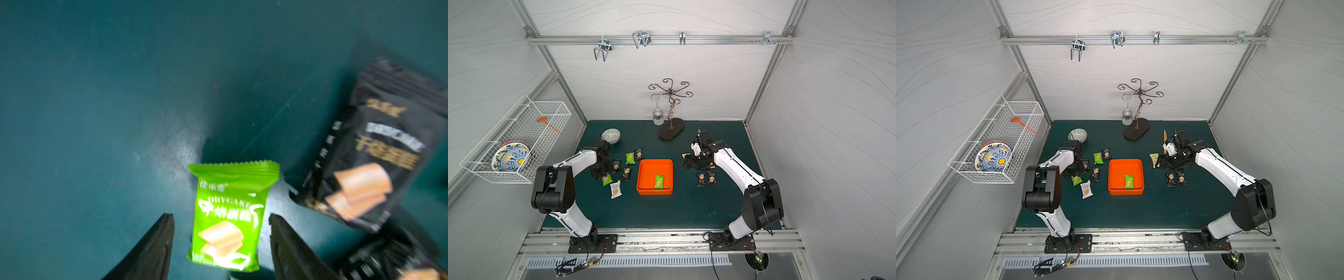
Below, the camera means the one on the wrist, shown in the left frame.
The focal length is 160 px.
1. Under 0.01 meters from my fingertips to the green packet at x=232, y=184? True or false?
false
